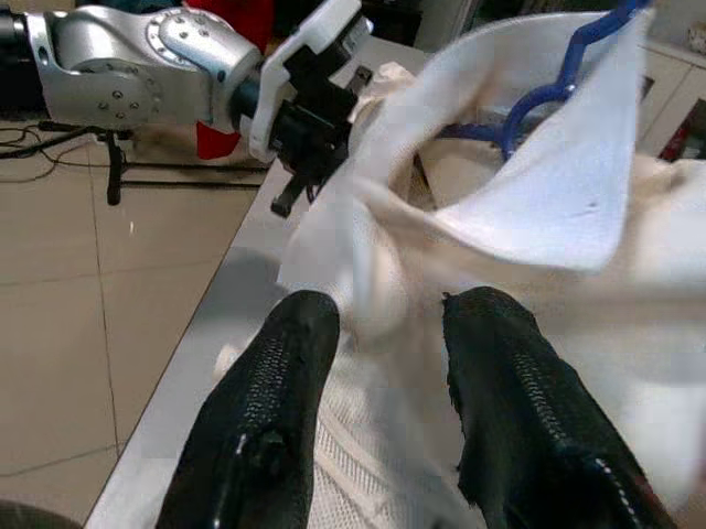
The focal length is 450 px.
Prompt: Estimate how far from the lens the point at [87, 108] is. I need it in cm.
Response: 26 centimetres from the camera.

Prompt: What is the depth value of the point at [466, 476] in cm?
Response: Approximately 8 centimetres.

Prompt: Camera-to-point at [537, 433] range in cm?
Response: Approximately 6 centimetres.

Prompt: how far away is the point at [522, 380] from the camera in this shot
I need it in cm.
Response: It's roughly 7 centimetres from the lens.

